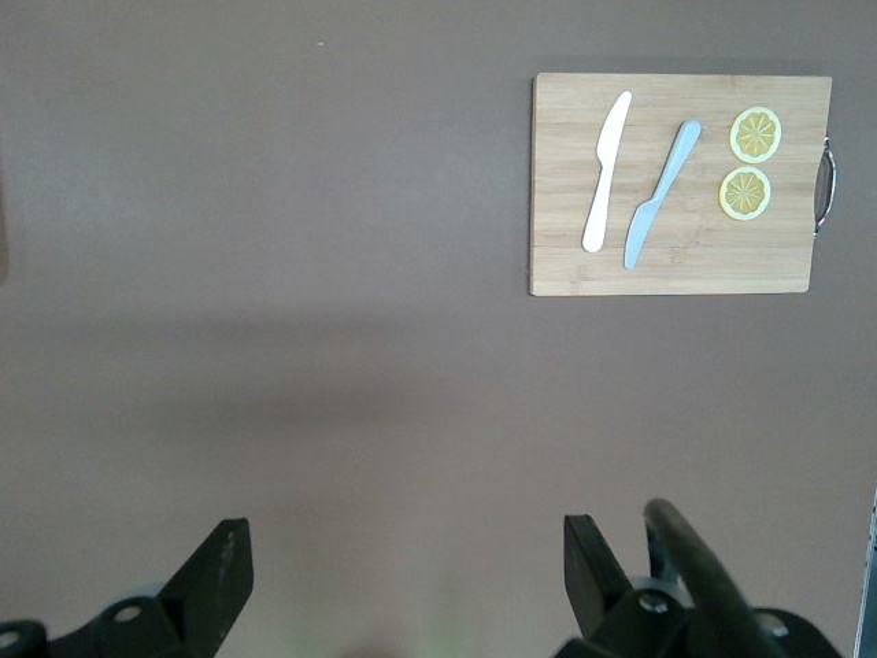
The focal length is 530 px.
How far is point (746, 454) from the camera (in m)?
0.654
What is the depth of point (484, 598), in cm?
67.0
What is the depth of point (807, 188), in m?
0.589
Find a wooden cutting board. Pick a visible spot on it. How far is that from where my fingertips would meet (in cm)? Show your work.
Where the fingertips would meet: at (407, 524), depth ≈ 16.4 cm
Wooden cutting board: at (699, 252), depth ≈ 59.8 cm
Ahead = object depth − fingertip depth = 59.8 − 16.4 = 43.4 cm
Right of the fingertips ≈ 30.3 cm
Down from the fingertips ≈ -14.8 cm
Distance = √(ahead² + right² + down²) = √(43.4² + 30.3² + (-14.8)²) = 55.0 cm
